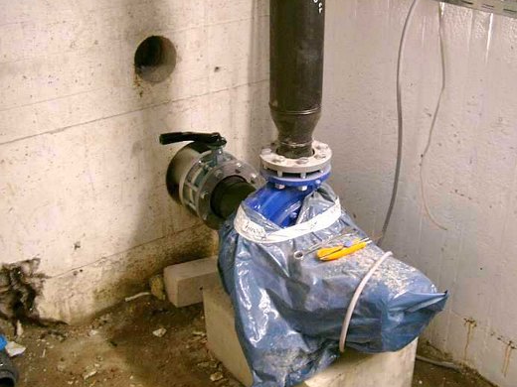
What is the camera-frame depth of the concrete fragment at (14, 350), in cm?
237.0
